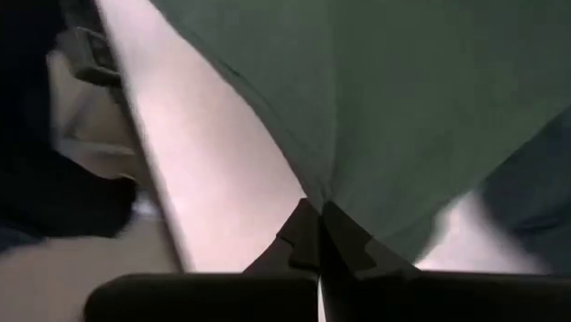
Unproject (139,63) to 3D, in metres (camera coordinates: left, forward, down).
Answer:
(0.170, 0.344, -0.113)

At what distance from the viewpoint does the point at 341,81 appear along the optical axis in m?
0.310

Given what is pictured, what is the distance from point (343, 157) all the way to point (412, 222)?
10.1 cm

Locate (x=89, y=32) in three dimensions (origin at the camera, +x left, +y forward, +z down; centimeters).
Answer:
(20.5, 30.7, -13.4)

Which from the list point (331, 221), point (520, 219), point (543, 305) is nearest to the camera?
point (543, 305)

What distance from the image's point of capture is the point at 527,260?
11.79 inches

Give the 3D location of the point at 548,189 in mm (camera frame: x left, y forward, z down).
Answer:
(-248, 278, 27)

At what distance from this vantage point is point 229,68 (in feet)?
1.070

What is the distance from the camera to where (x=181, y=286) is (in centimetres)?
3.4

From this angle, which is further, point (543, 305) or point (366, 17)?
point (366, 17)

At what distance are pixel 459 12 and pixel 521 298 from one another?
0.344 m

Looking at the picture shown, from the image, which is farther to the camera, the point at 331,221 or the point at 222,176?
the point at 222,176

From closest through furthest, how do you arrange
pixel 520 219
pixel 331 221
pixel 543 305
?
1. pixel 543 305
2. pixel 331 221
3. pixel 520 219

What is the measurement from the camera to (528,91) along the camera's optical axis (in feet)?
0.920

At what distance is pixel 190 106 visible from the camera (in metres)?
0.338

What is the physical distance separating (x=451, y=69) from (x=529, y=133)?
0.095 metres

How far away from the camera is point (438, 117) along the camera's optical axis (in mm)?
302

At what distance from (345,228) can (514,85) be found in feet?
0.996

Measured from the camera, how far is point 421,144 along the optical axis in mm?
302

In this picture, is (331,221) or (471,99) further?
(471,99)

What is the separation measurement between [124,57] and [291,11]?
0.202m

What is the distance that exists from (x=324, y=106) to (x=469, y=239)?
0.207m

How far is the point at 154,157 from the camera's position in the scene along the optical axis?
342 millimetres
